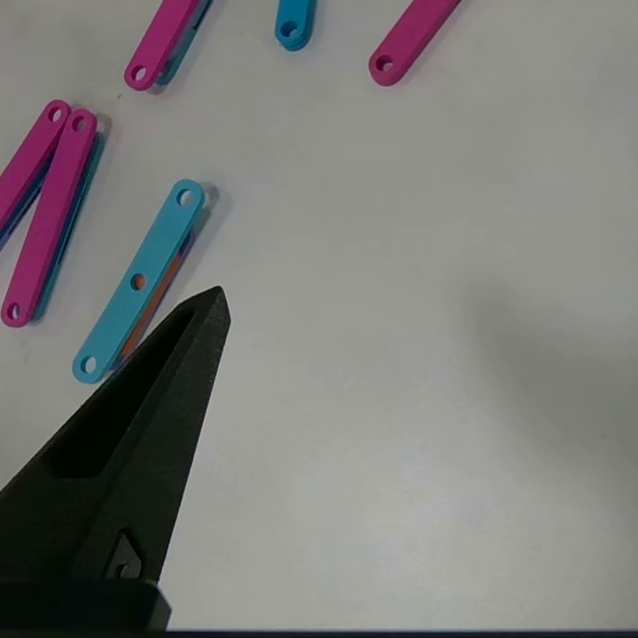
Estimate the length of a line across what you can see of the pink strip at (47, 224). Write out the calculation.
True size: about 12.8 cm
Opposite edges: (12, 326), (86, 111)
Apparent size = sqrt((86 - 12)^2 + (326 - 111)^2) = 227 px
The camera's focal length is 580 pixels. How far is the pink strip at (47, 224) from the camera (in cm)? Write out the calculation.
Depth = focal length * true size / apparent size = 580 * 12.8 / 227 = 32.7 cm
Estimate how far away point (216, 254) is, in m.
0.300
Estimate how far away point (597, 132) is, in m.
0.258
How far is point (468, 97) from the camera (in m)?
0.278
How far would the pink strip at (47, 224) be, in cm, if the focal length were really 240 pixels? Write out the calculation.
Depth = focal length * true size / apparent size = 240 * 12.8 / 227 = 13.5 cm
